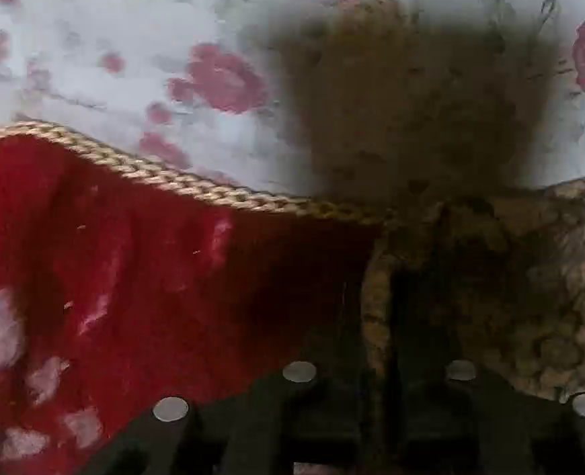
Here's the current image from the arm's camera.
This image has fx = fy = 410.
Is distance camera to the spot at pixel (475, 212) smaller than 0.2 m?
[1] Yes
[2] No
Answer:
1
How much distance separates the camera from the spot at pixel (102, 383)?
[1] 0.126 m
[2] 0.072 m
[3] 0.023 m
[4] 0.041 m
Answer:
1
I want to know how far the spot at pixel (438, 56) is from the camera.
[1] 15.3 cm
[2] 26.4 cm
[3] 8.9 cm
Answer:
3
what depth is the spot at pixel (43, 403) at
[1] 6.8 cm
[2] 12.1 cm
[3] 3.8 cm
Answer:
2
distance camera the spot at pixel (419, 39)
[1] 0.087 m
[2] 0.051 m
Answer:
1
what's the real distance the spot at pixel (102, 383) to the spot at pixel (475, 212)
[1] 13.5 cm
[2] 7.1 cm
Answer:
1
